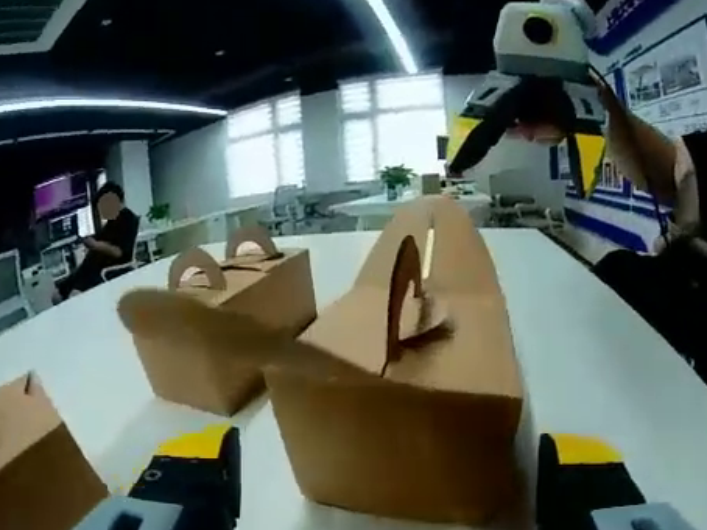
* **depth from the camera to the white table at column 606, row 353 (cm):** 21.9
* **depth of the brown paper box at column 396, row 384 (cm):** 9.9
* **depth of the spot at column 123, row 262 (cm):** 191.7
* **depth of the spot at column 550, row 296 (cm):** 35.6
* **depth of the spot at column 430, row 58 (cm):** 369.0
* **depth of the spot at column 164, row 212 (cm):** 403.8
